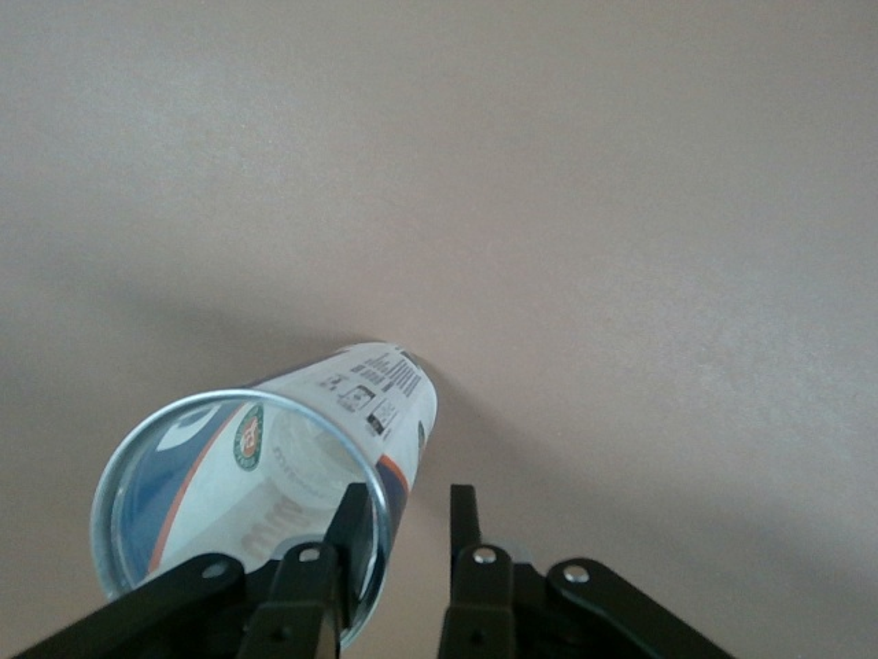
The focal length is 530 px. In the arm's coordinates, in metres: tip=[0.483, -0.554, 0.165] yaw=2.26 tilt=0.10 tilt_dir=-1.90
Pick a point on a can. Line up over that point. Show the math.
Can: pixel (242, 472)
Spot straight below the gripper: (441, 433)
Offset right in the image ≈ -0.064 m
Offset up in the image ≈ 0.013 m (measured in the arm's xy plane; from this camera angle, the point appears below the landing spot)
Image right, in the arm's axes = (cos(yaw), sin(yaw)) = (cos(2.26), sin(2.26)) = (-0.636, 0.772)
Image up, in the arm's axes = (-sin(yaw), cos(yaw)) = (-0.772, -0.636)
Move = offset right × image right + offset up × image up = -0.064 × (-0.636, 0.772) + 0.013 × (-0.772, -0.636) = (0.031, -0.058) m
Goal = tip + move = (0.483, -0.554) + (0.031, -0.058) = (0.514, -0.612) m
Distance to move = √(0.031² + (-0.058)²) = 0.066 m
Lined up to begin with (within 0.02 m)? 0.066 ≥ 0.02, so no
